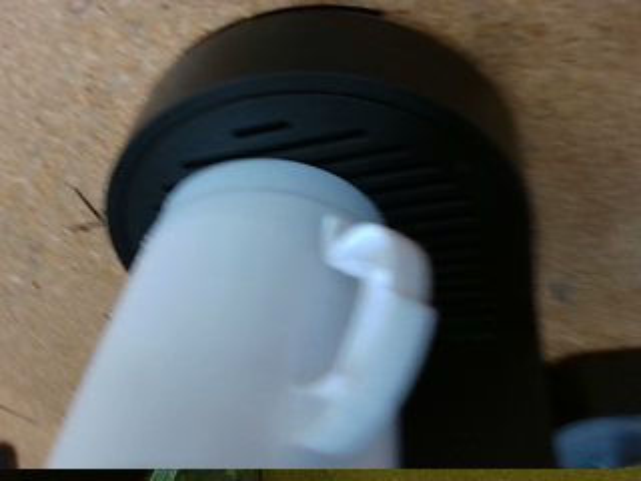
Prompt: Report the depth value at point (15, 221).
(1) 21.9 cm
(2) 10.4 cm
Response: 1

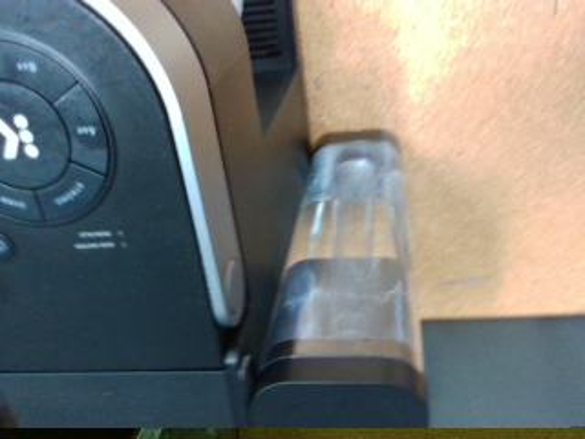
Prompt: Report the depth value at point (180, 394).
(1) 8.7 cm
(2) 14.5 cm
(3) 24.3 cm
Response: 3

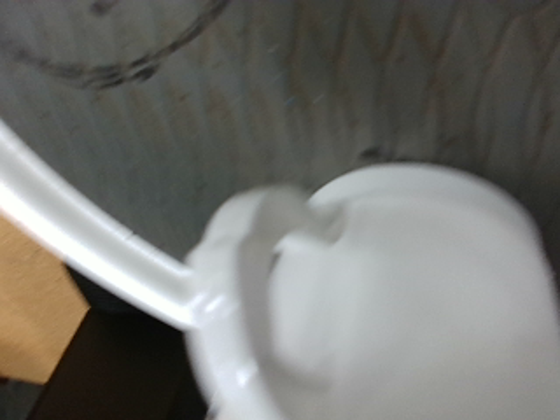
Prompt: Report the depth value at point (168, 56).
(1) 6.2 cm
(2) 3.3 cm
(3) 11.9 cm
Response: 3

